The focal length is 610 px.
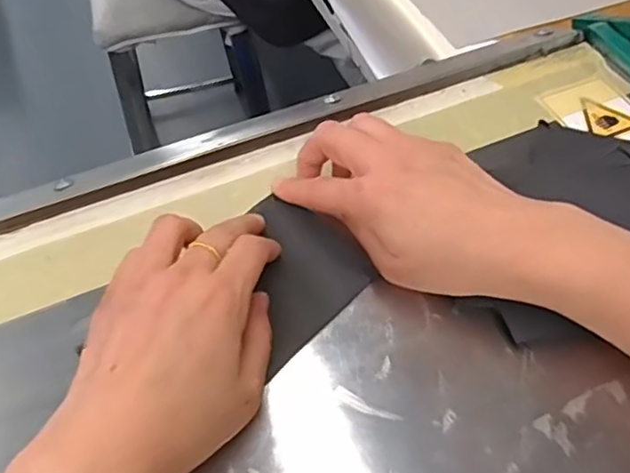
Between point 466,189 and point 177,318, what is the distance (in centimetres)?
15.0

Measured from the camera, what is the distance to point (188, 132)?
178.1 centimetres

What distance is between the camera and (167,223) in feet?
0.997

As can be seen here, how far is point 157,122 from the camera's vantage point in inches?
68.10

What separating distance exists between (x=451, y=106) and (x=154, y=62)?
4.615 ft

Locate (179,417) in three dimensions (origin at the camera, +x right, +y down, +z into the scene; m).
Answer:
(-0.053, 0.071, 0.247)

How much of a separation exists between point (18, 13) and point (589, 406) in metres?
2.142

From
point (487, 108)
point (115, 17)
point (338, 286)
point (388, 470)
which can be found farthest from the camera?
point (115, 17)

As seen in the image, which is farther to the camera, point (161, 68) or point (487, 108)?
point (161, 68)

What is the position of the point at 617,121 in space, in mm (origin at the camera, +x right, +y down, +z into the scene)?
(206, -79, 408)

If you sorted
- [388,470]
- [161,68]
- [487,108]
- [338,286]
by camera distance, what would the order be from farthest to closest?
1. [161,68]
2. [487,108]
3. [338,286]
4. [388,470]

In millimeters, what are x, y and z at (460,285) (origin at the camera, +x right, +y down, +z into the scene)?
(70, 23, 293)

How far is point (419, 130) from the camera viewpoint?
408 millimetres

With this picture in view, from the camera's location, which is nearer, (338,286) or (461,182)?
(461,182)

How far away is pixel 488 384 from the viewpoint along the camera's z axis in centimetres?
30.6

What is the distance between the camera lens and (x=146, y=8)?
3.862 feet

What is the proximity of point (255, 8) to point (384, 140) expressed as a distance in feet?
3.004

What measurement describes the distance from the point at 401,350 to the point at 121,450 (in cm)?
14.6

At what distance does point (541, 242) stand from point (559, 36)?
9.45 inches

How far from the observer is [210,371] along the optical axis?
0.850ft

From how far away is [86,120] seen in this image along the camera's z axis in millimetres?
1988

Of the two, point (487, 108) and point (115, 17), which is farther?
point (115, 17)

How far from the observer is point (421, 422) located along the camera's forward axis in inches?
11.76
